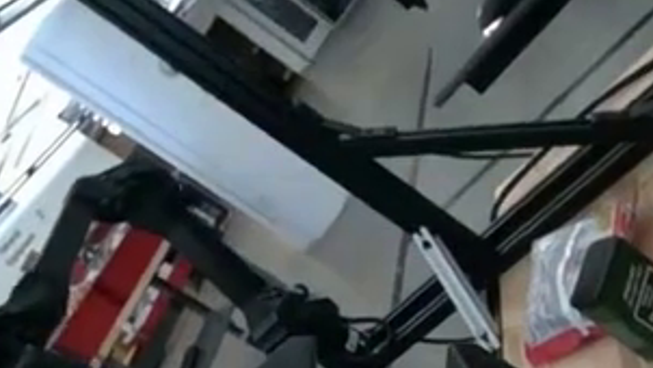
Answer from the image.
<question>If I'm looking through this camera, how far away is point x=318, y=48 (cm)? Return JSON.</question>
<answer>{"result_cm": 509.7}</answer>
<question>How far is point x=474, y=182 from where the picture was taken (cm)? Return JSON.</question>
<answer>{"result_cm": 312.1}</answer>
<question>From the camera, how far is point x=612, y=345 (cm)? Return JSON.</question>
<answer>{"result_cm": 55.7}</answer>
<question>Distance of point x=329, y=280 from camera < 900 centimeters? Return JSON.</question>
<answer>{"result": true}</answer>
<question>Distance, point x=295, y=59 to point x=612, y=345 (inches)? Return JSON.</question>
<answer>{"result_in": 183.9}</answer>
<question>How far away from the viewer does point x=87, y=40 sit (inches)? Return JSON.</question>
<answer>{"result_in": 162.6}</answer>
